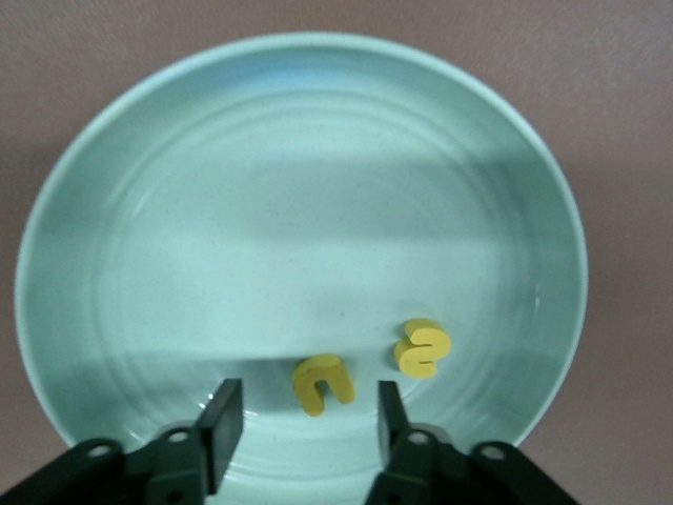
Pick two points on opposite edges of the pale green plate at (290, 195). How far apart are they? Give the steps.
Real size ≈ 18.7 cm
Opposite edges: (18, 269), (586, 269)
Size in pixels = 586 - 18 = 568 px
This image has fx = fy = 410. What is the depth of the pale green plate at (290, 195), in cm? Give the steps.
Depth = focal length × real size / size in pixels = 410 × 18.7 / 568 = 13.5 cm
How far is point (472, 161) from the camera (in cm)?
14.4
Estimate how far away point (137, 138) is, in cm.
12.4
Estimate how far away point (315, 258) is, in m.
0.158
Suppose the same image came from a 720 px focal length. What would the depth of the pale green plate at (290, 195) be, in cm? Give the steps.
Depth = focal length × real size / size in pixels = 720 × 18.7 / 568 = 23.7 cm
